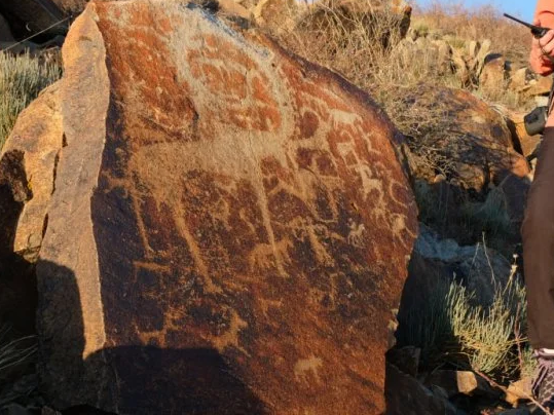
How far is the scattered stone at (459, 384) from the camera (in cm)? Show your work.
Endpoints: (425, 377), (503, 391)
True size ≈ 36.9 cm
Size in pixels = sqrt((503 - 425)^2 + (391 - 377)^2) = 79 px
Focal length ≈ 830 px
Distance from the camera = focal length * true size / size in pixels = 830 * 36.9 / 79 = 387.7 cm
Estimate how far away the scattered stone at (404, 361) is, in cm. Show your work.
Endpoints: (387, 360), (420, 360)
True size ≈ 15.2 cm
Size in pixels = 420 - 387 = 33 px
Distance from the camera = focal length * true size / size in pixels = 830 * 15.2 / 33 = 382.3 cm
